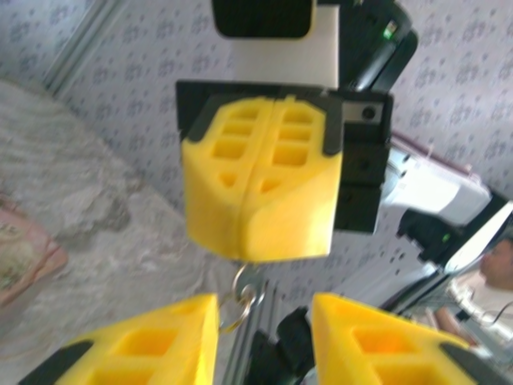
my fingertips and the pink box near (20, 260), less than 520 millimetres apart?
Yes
